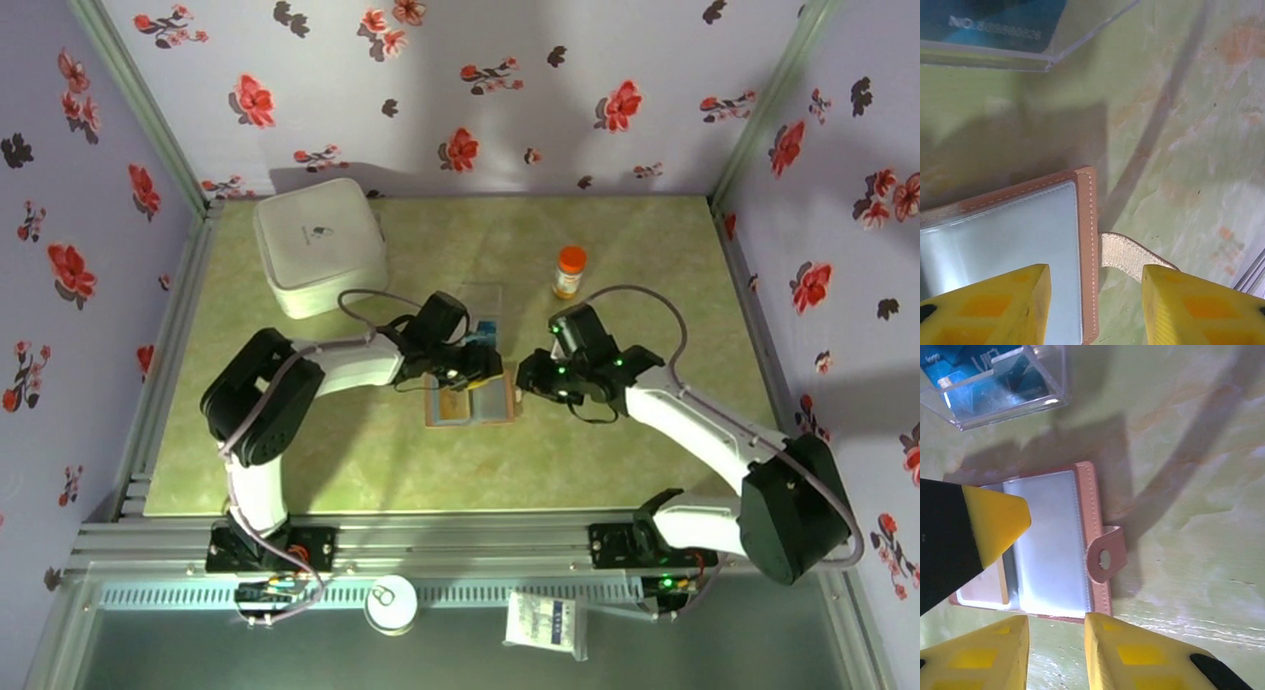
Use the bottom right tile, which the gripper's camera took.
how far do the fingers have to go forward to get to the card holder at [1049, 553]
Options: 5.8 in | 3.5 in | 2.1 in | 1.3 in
3.5 in
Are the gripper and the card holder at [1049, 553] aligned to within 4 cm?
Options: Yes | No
Yes
